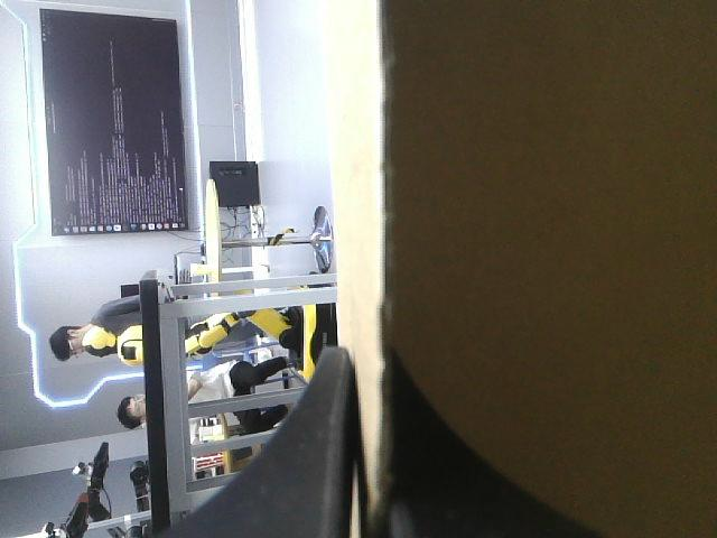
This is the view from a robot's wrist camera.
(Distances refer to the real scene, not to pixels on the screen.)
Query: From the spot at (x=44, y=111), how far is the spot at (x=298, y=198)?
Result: Approx. 258.8 cm.
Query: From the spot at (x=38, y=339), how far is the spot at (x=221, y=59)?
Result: Approx. 311.3 cm.
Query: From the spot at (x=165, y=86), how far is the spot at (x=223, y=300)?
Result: Approx. 428.6 cm.
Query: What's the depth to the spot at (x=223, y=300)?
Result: Approx. 157.8 cm.
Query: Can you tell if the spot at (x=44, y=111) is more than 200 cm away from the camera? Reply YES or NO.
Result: YES.
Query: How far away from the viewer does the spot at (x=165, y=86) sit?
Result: Approx. 527.9 cm.
